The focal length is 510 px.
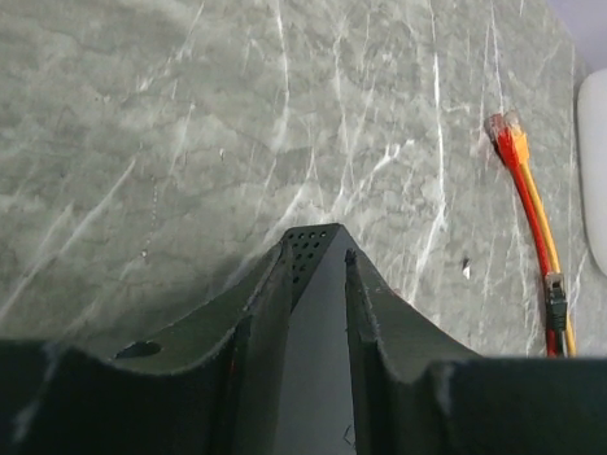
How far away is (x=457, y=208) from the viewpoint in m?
0.290

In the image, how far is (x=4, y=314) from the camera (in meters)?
0.120

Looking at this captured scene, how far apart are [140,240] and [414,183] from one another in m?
0.153

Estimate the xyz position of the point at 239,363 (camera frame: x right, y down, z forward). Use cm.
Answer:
(-0.9, 1.9, 7.4)

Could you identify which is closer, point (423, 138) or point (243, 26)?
point (243, 26)

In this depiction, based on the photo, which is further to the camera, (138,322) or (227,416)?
(138,322)

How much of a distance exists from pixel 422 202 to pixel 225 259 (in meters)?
0.130

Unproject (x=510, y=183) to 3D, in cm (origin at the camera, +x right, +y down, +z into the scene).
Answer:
(14.9, -3.2, 35.4)

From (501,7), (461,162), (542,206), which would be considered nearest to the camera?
(461,162)

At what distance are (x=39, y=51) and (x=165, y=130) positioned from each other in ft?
0.126

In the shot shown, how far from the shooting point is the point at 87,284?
134mm

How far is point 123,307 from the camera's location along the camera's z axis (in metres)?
0.140

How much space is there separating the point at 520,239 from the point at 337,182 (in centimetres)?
20.8

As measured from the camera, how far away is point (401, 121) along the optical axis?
0.828ft

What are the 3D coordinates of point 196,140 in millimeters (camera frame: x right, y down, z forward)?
(-33, -27, 161)

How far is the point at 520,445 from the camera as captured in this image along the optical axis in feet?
0.101

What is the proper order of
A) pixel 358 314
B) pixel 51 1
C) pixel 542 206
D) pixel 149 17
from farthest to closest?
pixel 542 206
pixel 149 17
pixel 51 1
pixel 358 314

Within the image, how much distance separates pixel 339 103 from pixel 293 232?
6.6cm

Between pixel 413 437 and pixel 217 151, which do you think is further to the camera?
pixel 217 151

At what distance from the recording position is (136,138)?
0.146 meters

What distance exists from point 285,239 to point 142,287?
0.055 meters

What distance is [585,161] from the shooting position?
494mm

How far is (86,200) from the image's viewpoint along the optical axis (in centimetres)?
13.5
